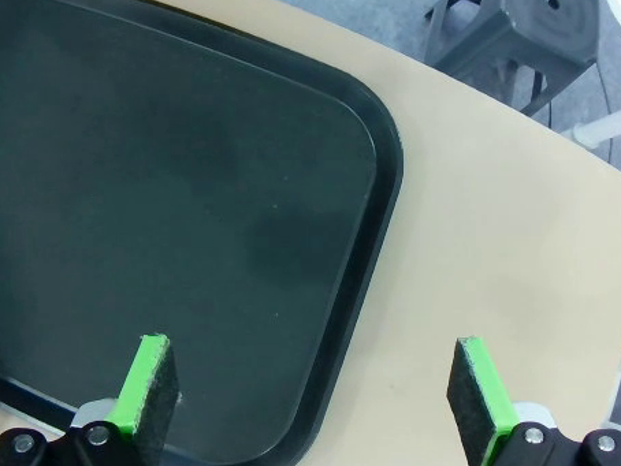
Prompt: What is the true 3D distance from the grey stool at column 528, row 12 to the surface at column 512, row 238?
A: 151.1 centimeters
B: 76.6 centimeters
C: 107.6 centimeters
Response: B

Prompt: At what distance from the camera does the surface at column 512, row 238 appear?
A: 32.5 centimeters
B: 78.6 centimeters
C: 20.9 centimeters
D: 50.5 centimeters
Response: A

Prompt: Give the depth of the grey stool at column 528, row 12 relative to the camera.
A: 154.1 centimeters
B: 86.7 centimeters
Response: B

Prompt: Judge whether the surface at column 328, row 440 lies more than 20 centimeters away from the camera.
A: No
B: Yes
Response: B

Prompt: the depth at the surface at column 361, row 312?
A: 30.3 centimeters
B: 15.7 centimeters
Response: A

